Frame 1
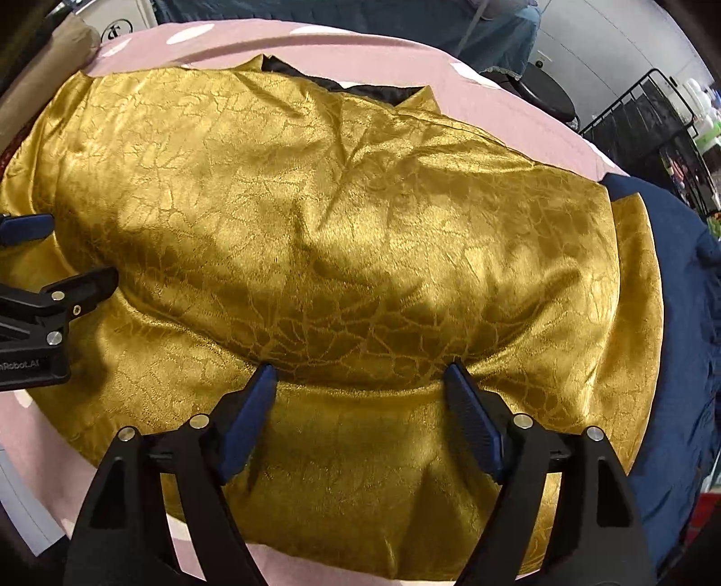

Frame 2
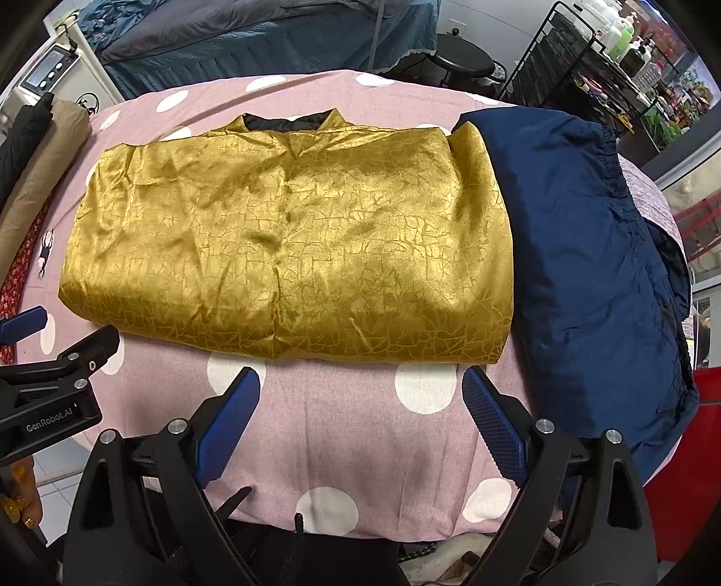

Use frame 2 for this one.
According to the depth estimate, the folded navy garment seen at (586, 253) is 0.227 metres from the camera.
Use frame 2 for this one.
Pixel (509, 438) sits 0.069 metres from the camera.
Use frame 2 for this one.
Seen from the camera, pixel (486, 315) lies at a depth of 0.231 metres.
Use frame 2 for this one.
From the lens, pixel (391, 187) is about 0.241 metres away.
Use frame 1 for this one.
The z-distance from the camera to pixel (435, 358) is 0.105 metres.
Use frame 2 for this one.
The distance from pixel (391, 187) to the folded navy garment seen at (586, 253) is 0.229 metres.
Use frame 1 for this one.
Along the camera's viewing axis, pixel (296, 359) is 0.106 metres out.
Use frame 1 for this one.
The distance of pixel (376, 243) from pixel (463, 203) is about 0.044 metres.
